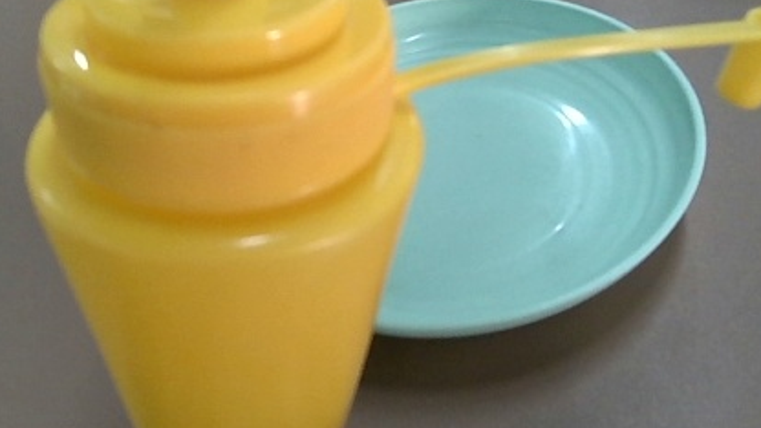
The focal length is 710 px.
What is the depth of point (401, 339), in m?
0.26
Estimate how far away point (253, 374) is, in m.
0.08
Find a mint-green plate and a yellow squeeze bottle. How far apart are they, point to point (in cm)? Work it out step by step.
Mint-green plate: at (562, 167), depth ~ 28.8 cm
Yellow squeeze bottle: at (225, 147), depth ~ 6.2 cm
Difference in the image plane ~ 10.9 cm
Depth difference = 28.8 - 6.2 = 22.6 cm
Straight-line distance = sqrt(difference in the image plane**2 + depth difference**2) = sqrt(10.9**2 + 22.6**2) = 25.1 cm
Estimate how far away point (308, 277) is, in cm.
7.0
